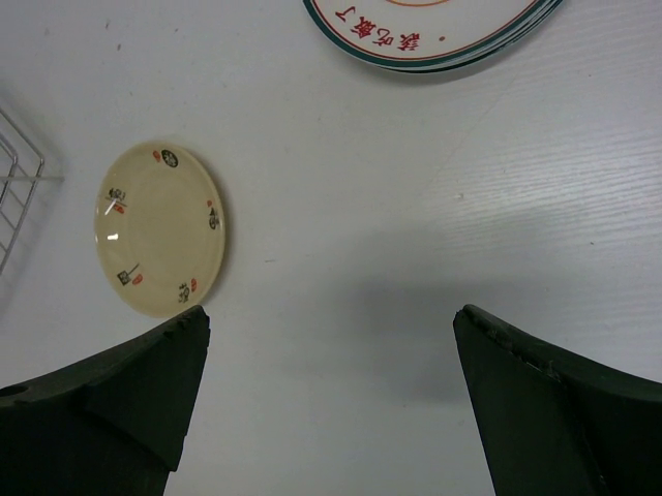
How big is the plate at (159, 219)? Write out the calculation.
Actual size ≈ 15.2 cm
Opposite edges: (160, 142), (160, 316)
Apparent size = 316 - 142 = 174 px
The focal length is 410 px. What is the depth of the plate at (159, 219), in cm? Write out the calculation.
Distance from the camera = focal length × actual size / apparent size = 410 × 15.2 / 174 = 35.8 cm
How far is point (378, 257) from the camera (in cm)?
28.4
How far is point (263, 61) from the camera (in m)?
0.312
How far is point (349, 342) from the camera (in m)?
0.297
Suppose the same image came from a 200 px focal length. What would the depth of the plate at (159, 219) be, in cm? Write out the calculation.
Distance from the camera = focal length × actual size / apparent size = 200 × 15.2 / 174 = 17.5 cm
